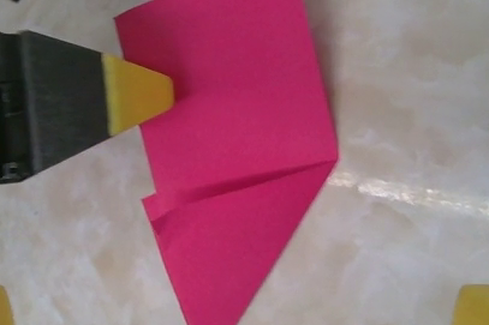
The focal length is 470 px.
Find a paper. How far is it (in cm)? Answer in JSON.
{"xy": [243, 154], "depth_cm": 23.5}
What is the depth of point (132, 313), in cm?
29.3
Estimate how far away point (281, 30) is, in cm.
22.4
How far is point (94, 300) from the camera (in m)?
0.32
